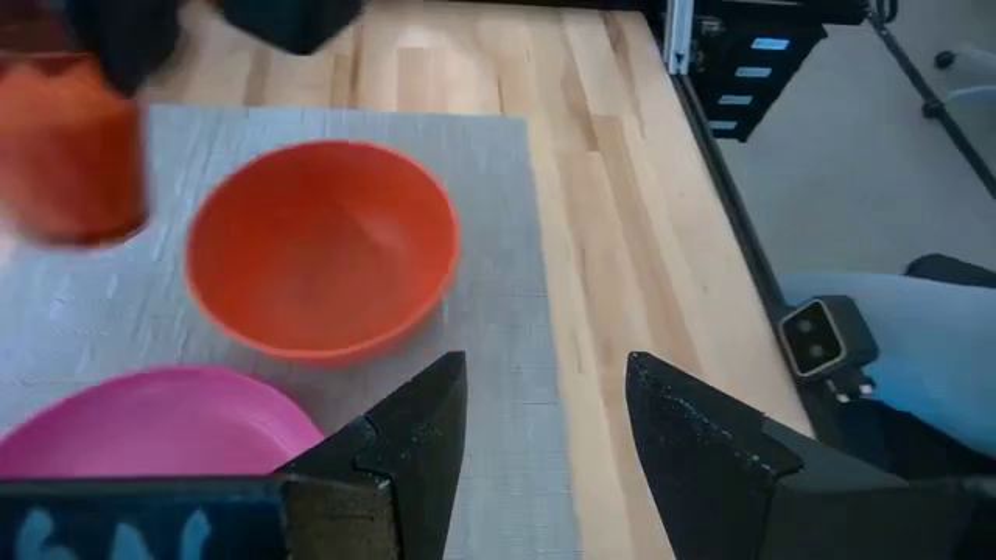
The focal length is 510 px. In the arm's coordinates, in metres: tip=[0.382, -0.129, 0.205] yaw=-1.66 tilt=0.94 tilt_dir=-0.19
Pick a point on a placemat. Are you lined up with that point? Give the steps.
Placemat: at (498, 313)
Going straight down, the gripper lands at: (471, 522)
Offset right in the picture ≈ 0.014 m
Offset up in the picture ≈ 0.135 m
Picture right, in the arm's axes = (cos(yaw), sin(yaw)) = (cos(-1.66), sin(-1.66)) = (-0.089, -0.996)
Picture up, in the arm's axes = (-sin(yaw), cos(yaw)) = (0.996, -0.089)
Move = offset right * picture right + offset up * picture up = 0.014 * (-0.089, -0.996) + 0.135 * (0.996, -0.089) = (0.133, -0.026) m
Target = tip + move = (0.382, -0.129) + (0.133, -0.026) = (0.515, -0.155) m
Length of the move = sqrt(0.133^2 + (-0.026)^2) = 0.136 m
Lined up (within 0.02 m)? 0.136 >= 0.02, so no
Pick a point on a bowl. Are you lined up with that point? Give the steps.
Bowl: at (322, 246)
Going straight down, the gripper lands at: (471, 522)
Offset right in the picture ≈ -0.112 m
Offset up in the picture ≈ 0.172 m
Picture right, in the arm's axes = (cos(yaw), sin(yaw)) = (cos(-1.66), sin(-1.66)) = (-0.089, -0.996)
Picture up, in the arm's axes = (-sin(yaw), cos(yaw)) = (0.996, -0.089)
Move = offset right * picture right + offset up * picture up = -0.112 * (-0.089, -0.996) + 0.172 * (0.996, -0.089) = (0.181, 0.096) m
Target = tip + move = (0.382, -0.129) + (0.181, 0.096) = (0.563, -0.033) m
Length of the move = sqrt(0.181^2 + 0.096^2) = 0.205 m
Lined up (within 0.02 m)? 0.205 >= 0.02, so no
